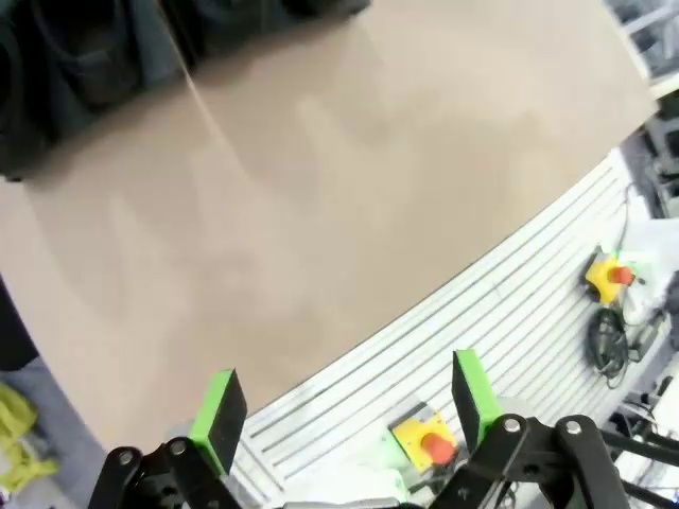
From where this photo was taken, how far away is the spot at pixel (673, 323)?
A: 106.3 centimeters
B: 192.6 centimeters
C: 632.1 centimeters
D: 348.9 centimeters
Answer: B: 192.6 centimeters
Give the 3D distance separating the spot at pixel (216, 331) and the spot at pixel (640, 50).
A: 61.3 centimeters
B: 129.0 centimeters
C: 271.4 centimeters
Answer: C: 271.4 centimeters
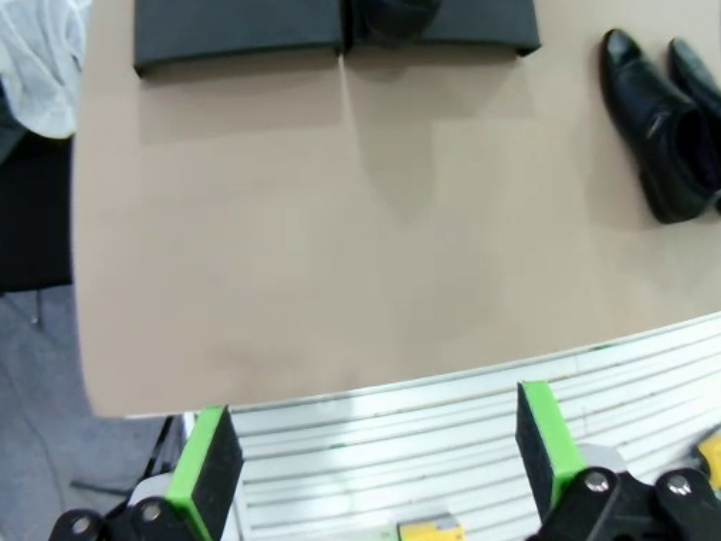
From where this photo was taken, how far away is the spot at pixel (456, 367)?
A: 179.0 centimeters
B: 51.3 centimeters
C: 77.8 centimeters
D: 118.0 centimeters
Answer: B: 51.3 centimeters
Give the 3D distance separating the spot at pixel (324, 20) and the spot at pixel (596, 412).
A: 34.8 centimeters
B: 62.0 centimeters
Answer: B: 62.0 centimeters
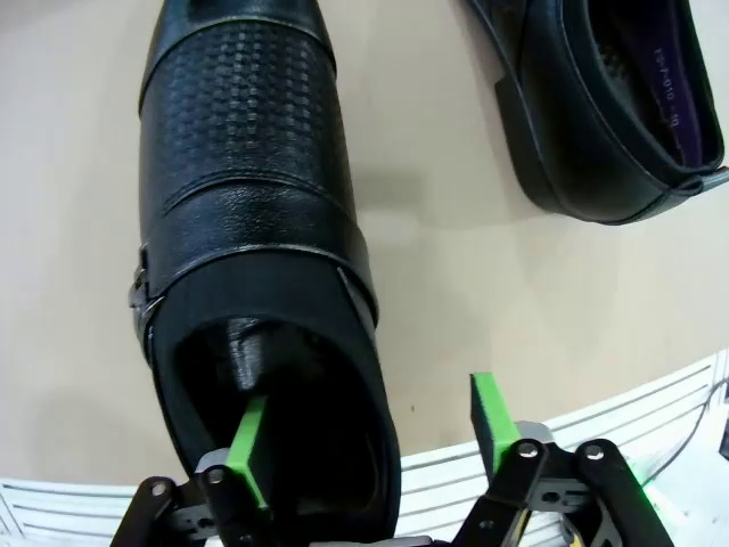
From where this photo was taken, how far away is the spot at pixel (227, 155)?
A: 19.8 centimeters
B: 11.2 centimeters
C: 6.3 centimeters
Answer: B: 11.2 centimeters
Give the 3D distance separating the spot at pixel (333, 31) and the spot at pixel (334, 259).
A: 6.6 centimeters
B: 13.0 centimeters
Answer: B: 13.0 centimeters
